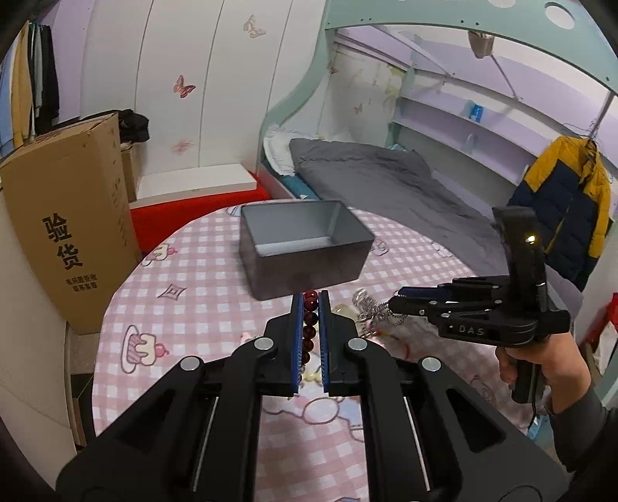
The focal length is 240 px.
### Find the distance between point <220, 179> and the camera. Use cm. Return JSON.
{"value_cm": 116.6}

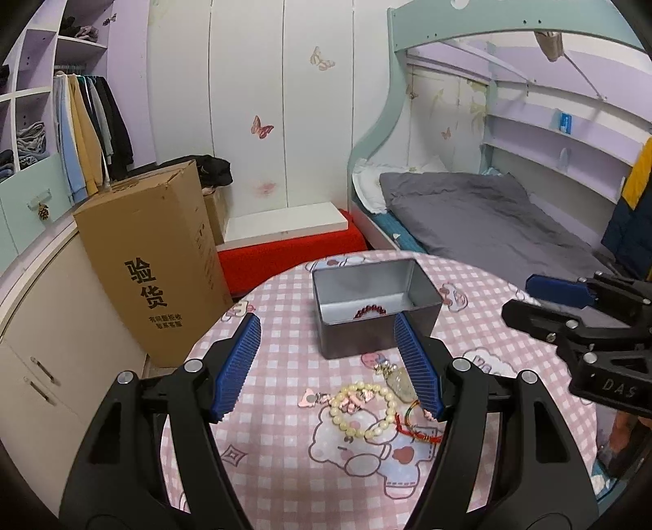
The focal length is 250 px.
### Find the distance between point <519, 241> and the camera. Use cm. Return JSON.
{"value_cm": 84.9}

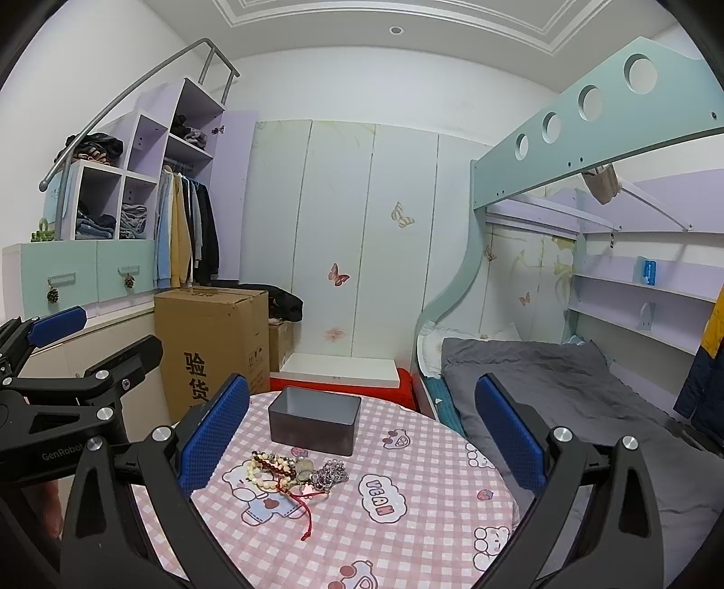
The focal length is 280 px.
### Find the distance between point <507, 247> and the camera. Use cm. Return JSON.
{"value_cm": 155.5}

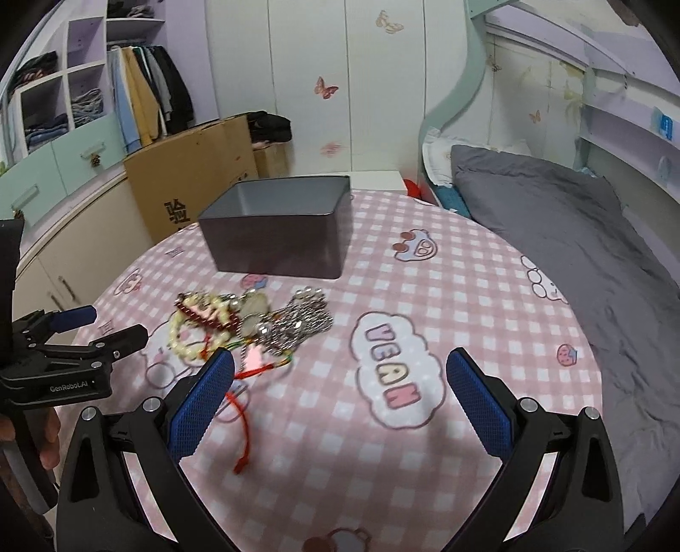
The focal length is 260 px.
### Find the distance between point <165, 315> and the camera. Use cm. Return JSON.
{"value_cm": 22.1}

